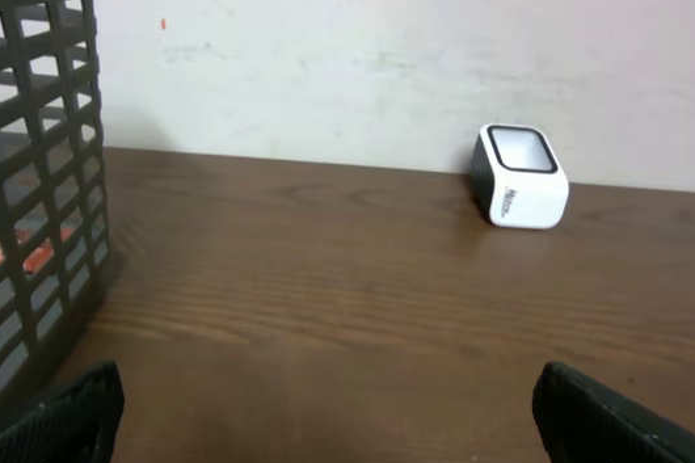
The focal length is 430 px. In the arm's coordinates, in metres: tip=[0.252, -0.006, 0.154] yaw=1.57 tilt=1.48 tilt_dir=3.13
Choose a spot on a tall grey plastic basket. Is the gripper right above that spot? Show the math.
Tall grey plastic basket: at (3, 161)
Going straight down, the gripper lands: below the image
Offset right in the image ≈ -0.147 m
Offset up in the image ≈ 0.118 m
Image right, in the arm's axes = (cos(yaw), sin(yaw)) = (cos(1.57), sin(1.57)) = (0.001, 1.000)
Image up, in the arm's axes = (-sin(yaw), cos(yaw)) = (-1.000, 0.001)
Move = offset right · image right + offset up · image up = -0.147 · (0.001, 1.000) + 0.118 · (-1.000, 0.001) = (-0.118, -0.147) m
Goal = tip + move = (0.252, -0.006) + (-0.118, -0.147) = (0.134, -0.153) m
Length of the move = √((-0.118)² + (-0.147)²) = 0.189 m
Lined up (within 0.02 m)? 0.189 ≥ 0.02, so no
